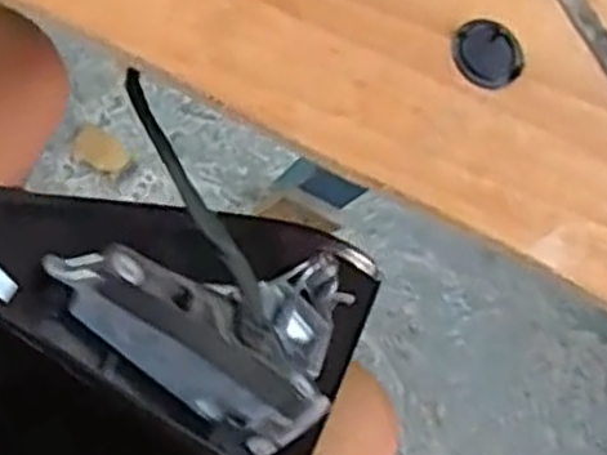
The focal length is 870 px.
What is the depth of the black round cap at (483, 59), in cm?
37.3
